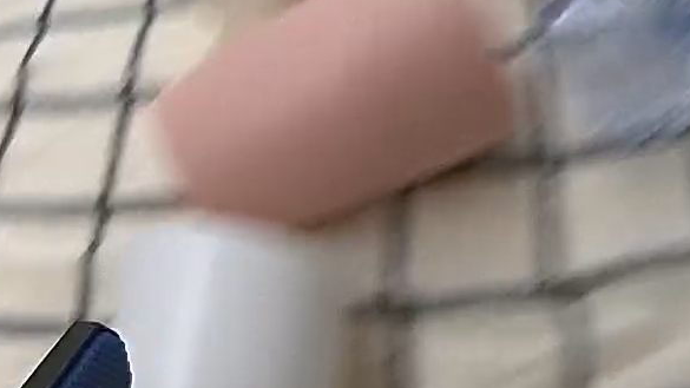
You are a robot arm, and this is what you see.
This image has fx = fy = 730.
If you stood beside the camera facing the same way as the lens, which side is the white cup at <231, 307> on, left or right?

left

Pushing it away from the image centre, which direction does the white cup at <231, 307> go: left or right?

left

